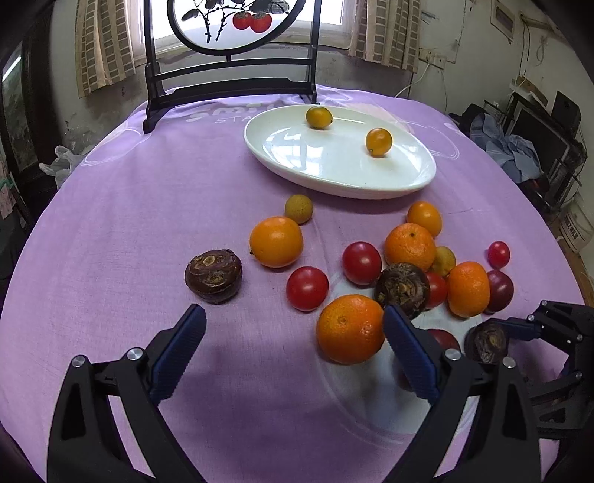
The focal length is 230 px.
Operator: From this vantage point, how far off is the spot at (371,339) in cm? Number only.
Robot: 11.4
Operator: Say how much deeper the spot at (378,159) sits than the spot at (227,335). [cm] Number only.
Robot: 14.4
Operator: Estimate the distance from the camera to the spot at (208,396). [cm] Number only.
Robot: 11.1
Operator: What's the camera depth reading for the spot at (411,257) in cm? Number only.
Robot: 15.7
Operator: depth from camera for the spot at (147,141)
[cm] Number only.
Robot: 30.3
